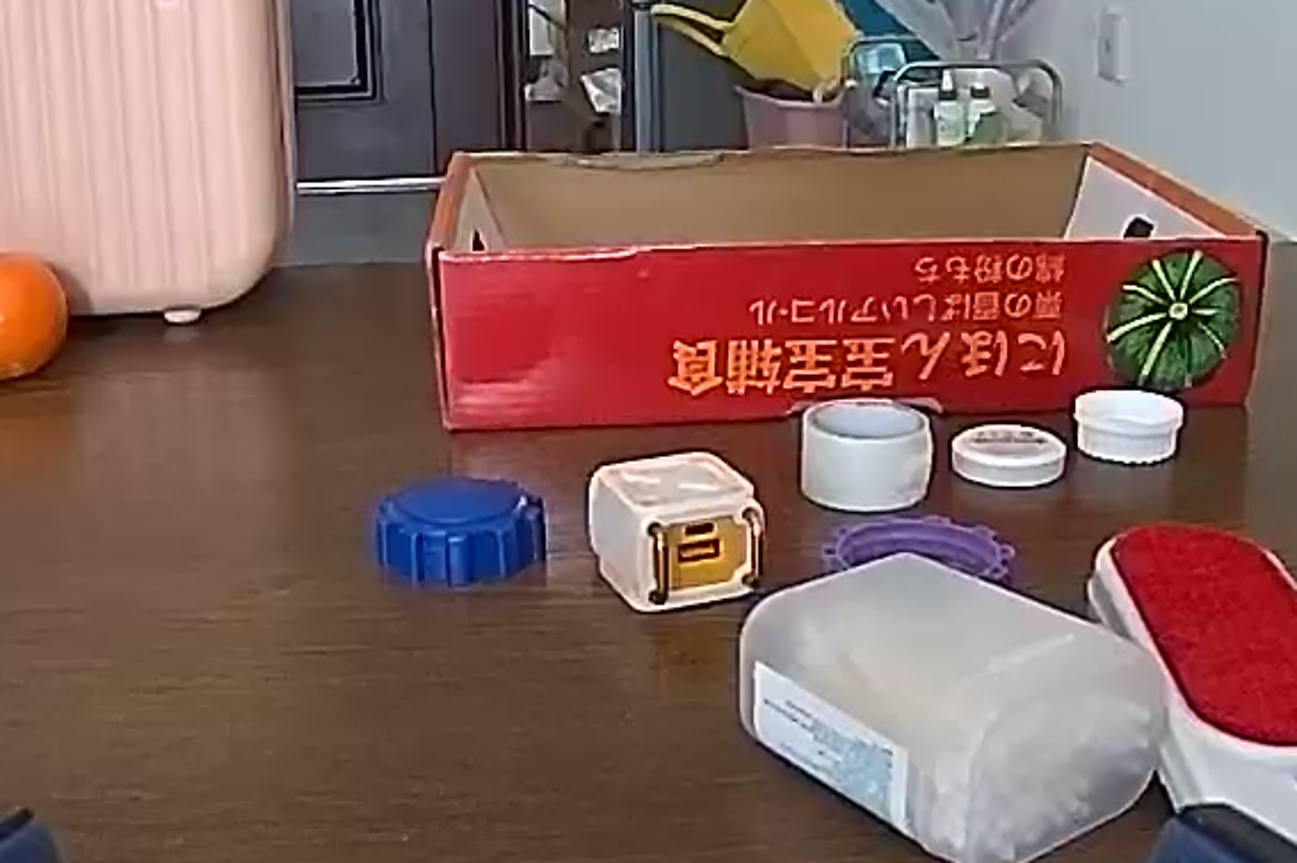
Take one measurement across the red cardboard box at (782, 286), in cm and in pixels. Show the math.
True size: about 33.1 cm
Edges: (431, 297), (1273, 271)
Size in the image = sqrt((1273 - 431)^2 + (297 - 271)^2) = 842 px
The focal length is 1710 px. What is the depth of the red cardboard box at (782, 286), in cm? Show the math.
Depth = focal length * true size / size in the image = 1710 * 33.1 / 842 = 67.2 cm
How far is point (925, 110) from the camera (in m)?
2.294
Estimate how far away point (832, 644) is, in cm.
39.1
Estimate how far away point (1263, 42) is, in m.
1.689
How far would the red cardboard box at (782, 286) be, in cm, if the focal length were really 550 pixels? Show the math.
Depth = focal length * true size / size in the image = 550 * 33.1 / 842 = 21.6 cm
